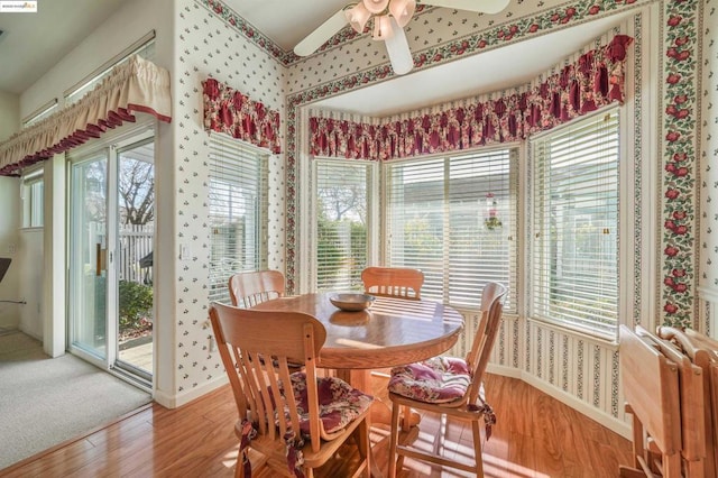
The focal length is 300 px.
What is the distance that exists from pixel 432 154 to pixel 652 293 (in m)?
1.98

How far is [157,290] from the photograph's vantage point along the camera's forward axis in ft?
7.19

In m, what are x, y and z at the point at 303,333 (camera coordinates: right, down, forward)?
(-0.17, 0.30, 0.94)

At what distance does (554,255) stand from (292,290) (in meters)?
2.39

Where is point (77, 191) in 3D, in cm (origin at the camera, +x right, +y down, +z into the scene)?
(-290, -49, 309)

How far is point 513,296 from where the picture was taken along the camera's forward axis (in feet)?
8.86

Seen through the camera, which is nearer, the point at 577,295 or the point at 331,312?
the point at 331,312

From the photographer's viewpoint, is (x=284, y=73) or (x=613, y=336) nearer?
(x=613, y=336)

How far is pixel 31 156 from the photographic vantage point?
306 centimetres

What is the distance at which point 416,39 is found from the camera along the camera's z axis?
7.97 feet

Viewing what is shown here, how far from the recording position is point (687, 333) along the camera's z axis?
1.32 m

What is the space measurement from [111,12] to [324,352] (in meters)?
3.38

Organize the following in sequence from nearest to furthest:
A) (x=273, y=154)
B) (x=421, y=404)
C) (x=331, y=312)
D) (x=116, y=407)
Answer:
1. (x=421, y=404)
2. (x=331, y=312)
3. (x=116, y=407)
4. (x=273, y=154)

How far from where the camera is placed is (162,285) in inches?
85.1

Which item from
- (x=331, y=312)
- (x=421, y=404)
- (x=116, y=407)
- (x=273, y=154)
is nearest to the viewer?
(x=421, y=404)

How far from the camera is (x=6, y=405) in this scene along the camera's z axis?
7.02 feet

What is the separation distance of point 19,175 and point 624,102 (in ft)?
20.4

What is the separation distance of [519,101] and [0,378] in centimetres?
506

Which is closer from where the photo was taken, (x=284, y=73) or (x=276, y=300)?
(x=276, y=300)

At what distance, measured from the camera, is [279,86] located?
3059 mm

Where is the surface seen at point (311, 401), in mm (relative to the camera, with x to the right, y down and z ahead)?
(-158, 538, 992)

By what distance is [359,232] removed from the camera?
10.7ft

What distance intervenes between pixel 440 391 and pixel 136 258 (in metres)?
3.30
